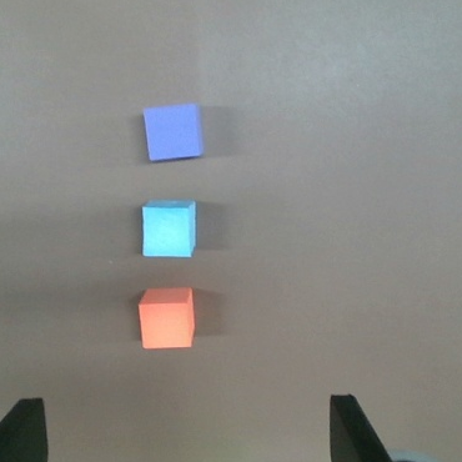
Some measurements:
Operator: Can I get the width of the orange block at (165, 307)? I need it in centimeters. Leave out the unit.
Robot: 6.9
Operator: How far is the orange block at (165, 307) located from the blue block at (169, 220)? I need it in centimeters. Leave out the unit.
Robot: 11.7
